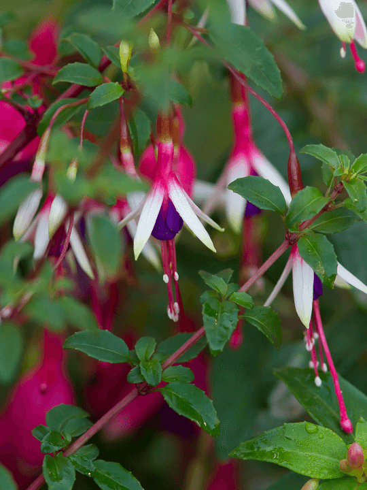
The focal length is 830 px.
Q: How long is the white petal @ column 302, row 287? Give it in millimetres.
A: It measures roughly 22 mm.
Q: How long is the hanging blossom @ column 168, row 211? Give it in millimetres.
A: It measures roughly 55 mm.
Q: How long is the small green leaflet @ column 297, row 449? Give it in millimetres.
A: It measures roughly 29 mm.
